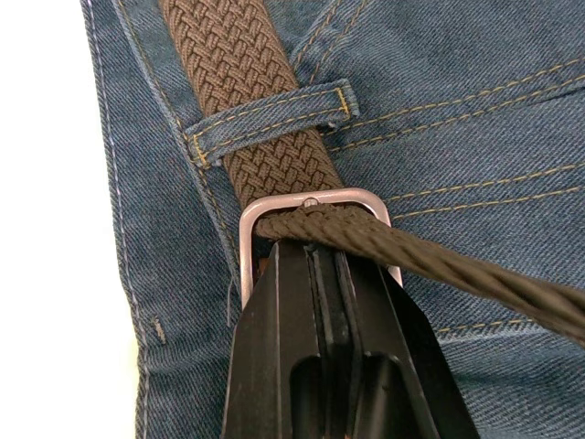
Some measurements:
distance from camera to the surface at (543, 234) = 87 mm
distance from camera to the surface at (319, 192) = 90 mm
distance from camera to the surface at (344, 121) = 101 mm
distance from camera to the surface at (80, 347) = 104 mm
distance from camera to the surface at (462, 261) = 63 mm
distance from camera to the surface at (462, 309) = 85 mm
